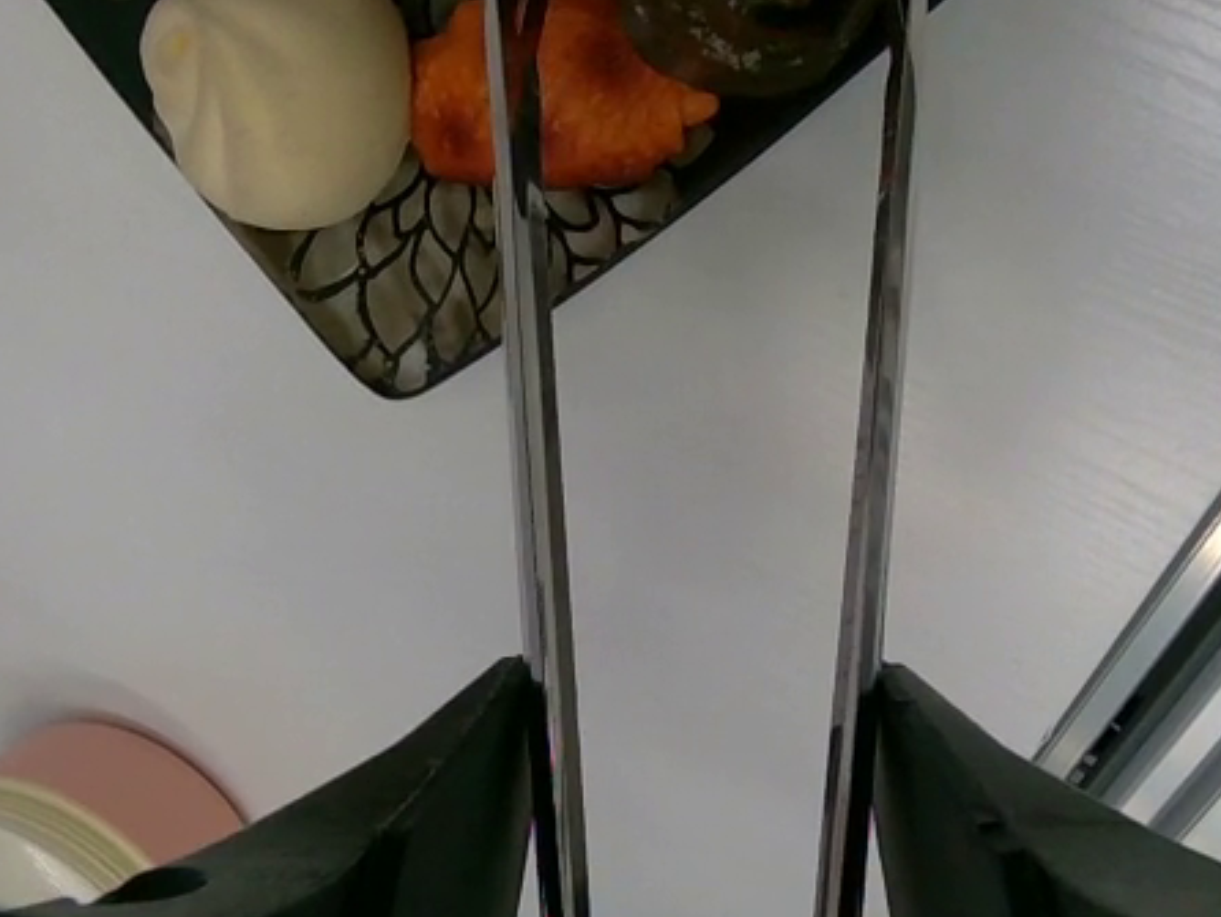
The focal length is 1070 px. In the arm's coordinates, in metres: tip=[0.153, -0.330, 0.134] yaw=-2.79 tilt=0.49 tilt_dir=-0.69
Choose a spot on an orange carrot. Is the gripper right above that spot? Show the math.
Orange carrot: at (584, 99)
Where the gripper would land: (848, 413)
Gap right in the picture: about -0.052 m
Gap up in the picture: about 0.069 m
Picture right, in the arm's axes = (cos(yaw), sin(yaw)) = (cos(-2.79), sin(-2.79)) = (-0.939, -0.344)
Picture up, in the arm's axes = (-sin(yaw), cos(yaw)) = (0.344, -0.939)
Move = gap right * picture right + gap up * picture up = -0.052 * (-0.939, -0.344) + 0.069 * (0.344, -0.939) = (0.073, -0.047) m
Goal = tip + move = (0.153, -0.330) + (0.073, -0.047) = (0.226, -0.377) m
Distance to move = sqrt(0.073^2 + (-0.047)^2) = 0.087 m
Lined up (within 0.02 m)? 0.087 >= 0.02, so no
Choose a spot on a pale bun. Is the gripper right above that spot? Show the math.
Pale bun: at (277, 72)
Where the gripper would land: (848, 413)
Gap right in the picture: about -0.106 m
Gap up in the picture: about 0.074 m
Picture right, in the arm's axes = (cos(yaw), sin(yaw)) = (cos(-2.79), sin(-2.79)) = (-0.939, -0.344)
Picture up, in the arm's axes = (-sin(yaw), cos(yaw)) = (0.344, -0.939)
Move = gap right * picture right + gap up * picture up = -0.106 * (-0.939, -0.344) + 0.074 * (0.344, -0.939) = (0.125, -0.033) m
Goal = tip + move = (0.153, -0.330) + (0.125, -0.033) = (0.278, -0.363) m
Distance to move = sqrt(0.125^2 + (-0.033)^2) = 0.129 m
Lined up (within 0.02 m)? 0.129 >= 0.02, so no
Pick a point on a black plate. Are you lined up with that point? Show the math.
Black plate: at (406, 332)
Where the gripper would land: (848, 413)
Gap right in the picture: about -0.104 m
Gap up in the picture: about 0.016 m
Picture right, in the arm's axes = (cos(yaw), sin(yaw)) = (cos(-2.79), sin(-2.79)) = (-0.939, -0.344)
Picture up, in the arm's axes = (-sin(yaw), cos(yaw)) = (0.344, -0.939)
Move = gap right * picture right + gap up * picture up = -0.104 * (-0.939, -0.344) + 0.016 * (0.344, -0.939) = (0.103, 0.021) m
Goal = tip + move = (0.153, -0.330) + (0.103, 0.021) = (0.256, -0.309) m
Distance to move = sqrt(0.103^2 + 0.021^2) = 0.105 m
Lined up (within 0.02 m)? 0.105 >= 0.02, so no
